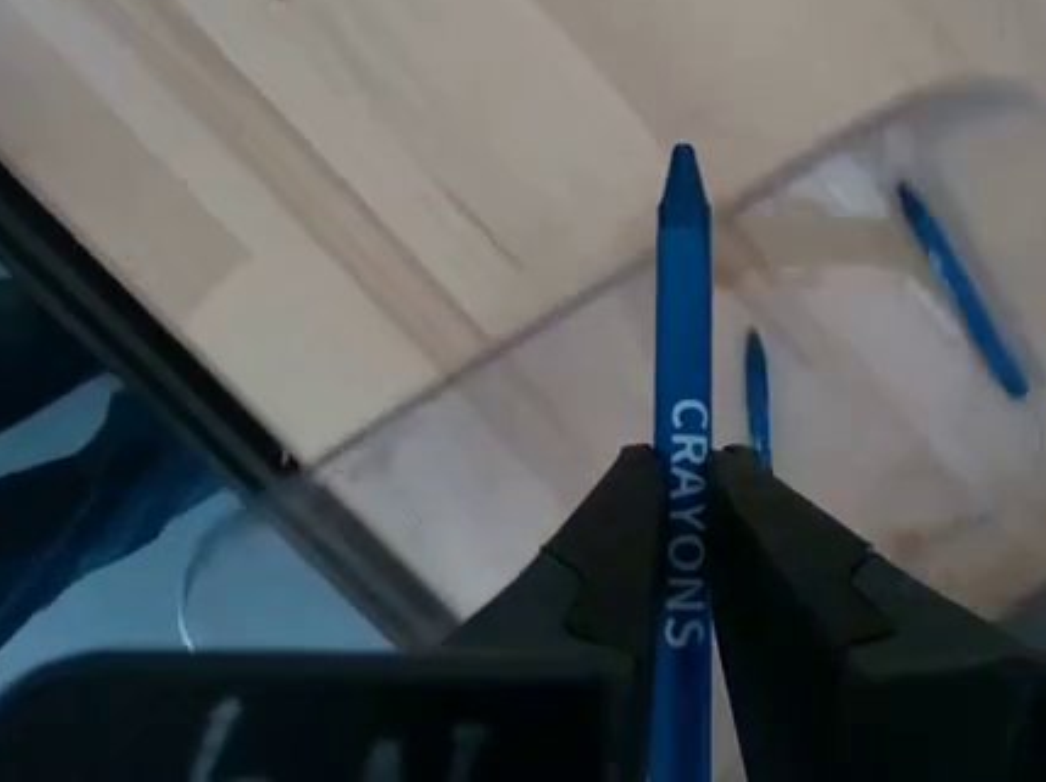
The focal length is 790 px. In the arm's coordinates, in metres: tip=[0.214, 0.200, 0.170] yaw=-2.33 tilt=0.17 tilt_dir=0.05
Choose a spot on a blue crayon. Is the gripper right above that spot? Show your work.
Blue crayon: at (681, 293)
Spot straight below the gripper: (715, 273)
Gap right in the picture ≈ -0.003 m
Gap up in the picture ≈ 0.026 m (as if seen from straight overhead; perspective puts the point's pixel below the landing spot)
Picture right, in the arm's axes = (cos(yaw), sin(yaw)) = (cos(-2.33), sin(-2.33)) = (-0.688, -0.725)
Picture up, in the arm's axes = (-sin(yaw), cos(yaw)) = (0.725, -0.688)
Move = gap right × picture right + gap up × picture up = -0.003 × (-0.688, -0.725) + 0.026 × (0.725, -0.688) = (0.021, -0.016) m
Target = tip + move = (0.214, 0.200) + (0.021, -0.016) = (0.235, 0.184) m
Distance to move = √(0.021² + (-0.016)²) = 0.026 m
Lined up (within 0.02 m)? 0.026 ≥ 0.02, so no
